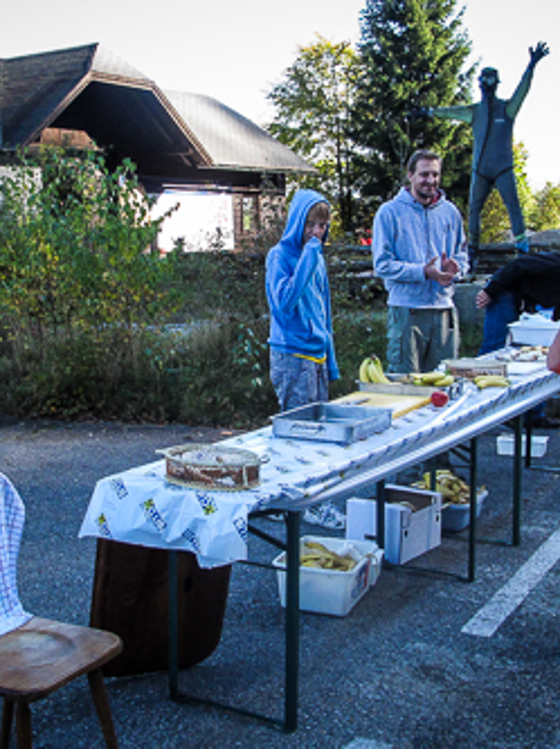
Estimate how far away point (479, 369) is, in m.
5.76
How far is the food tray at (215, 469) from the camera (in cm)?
337.9
